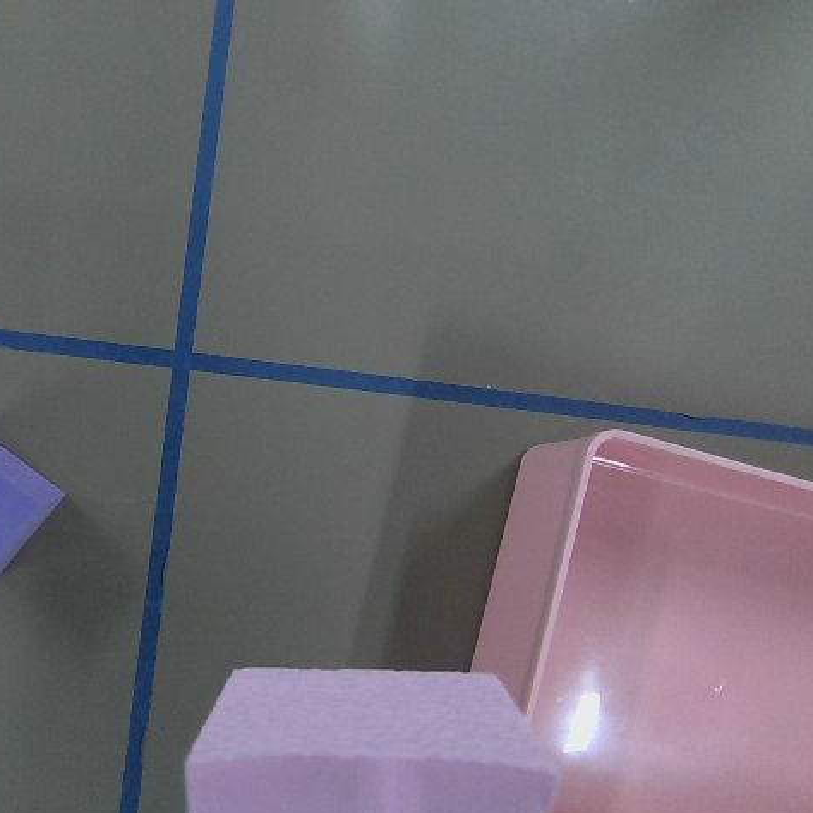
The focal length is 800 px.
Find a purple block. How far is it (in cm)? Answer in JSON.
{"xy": [297, 745], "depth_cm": 12.0}
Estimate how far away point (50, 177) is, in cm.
43.7
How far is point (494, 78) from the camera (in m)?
0.46
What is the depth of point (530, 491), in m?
0.43
